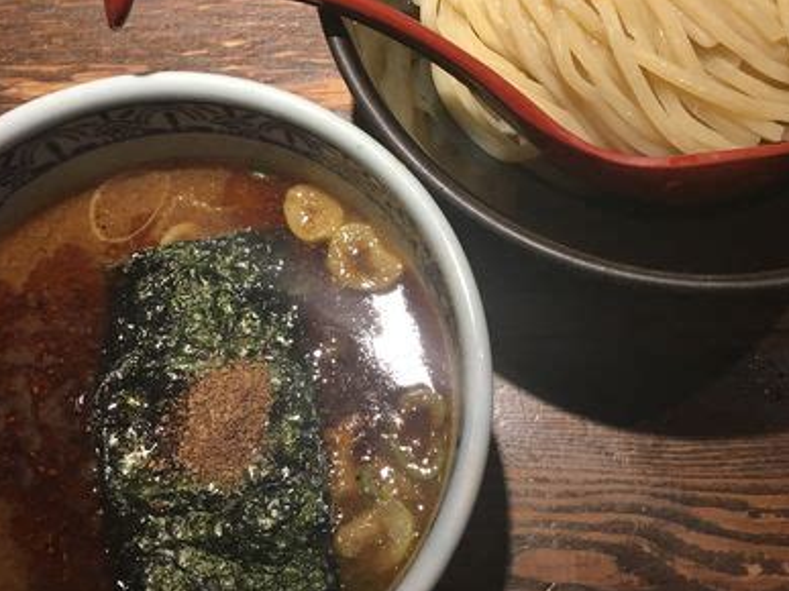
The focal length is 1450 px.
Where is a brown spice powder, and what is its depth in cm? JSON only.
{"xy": [223, 422], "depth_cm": 33.8}
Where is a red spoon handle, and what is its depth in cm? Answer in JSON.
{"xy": [343, 5], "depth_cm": 34.2}
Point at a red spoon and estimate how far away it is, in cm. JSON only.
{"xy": [482, 82], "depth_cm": 35.4}
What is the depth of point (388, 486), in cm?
33.7
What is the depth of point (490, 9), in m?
0.383
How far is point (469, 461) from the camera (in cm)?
30.5
